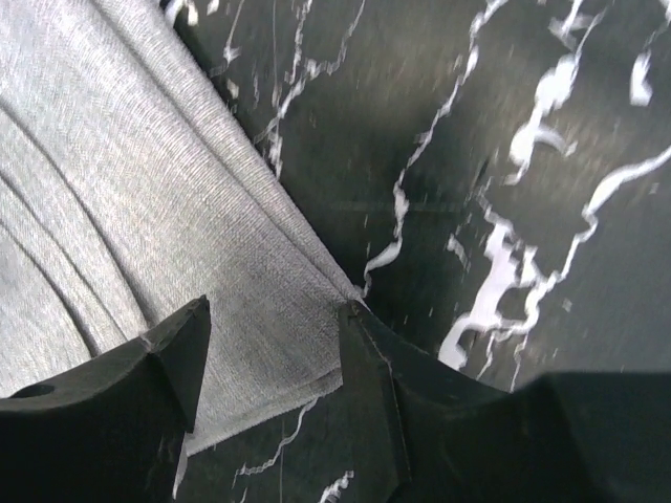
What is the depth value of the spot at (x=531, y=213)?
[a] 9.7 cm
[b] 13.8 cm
[b] 13.8 cm

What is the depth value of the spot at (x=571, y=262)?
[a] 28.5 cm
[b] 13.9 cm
[b] 13.9 cm

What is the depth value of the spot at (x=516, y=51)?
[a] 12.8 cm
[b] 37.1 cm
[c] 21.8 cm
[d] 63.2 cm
[a] 12.8 cm

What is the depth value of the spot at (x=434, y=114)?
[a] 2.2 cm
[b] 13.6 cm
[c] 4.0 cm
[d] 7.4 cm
[b] 13.6 cm

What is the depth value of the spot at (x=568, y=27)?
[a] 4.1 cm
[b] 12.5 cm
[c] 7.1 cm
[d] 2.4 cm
[b] 12.5 cm

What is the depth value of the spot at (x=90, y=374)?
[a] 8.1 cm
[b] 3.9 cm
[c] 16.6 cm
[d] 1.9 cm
[a] 8.1 cm

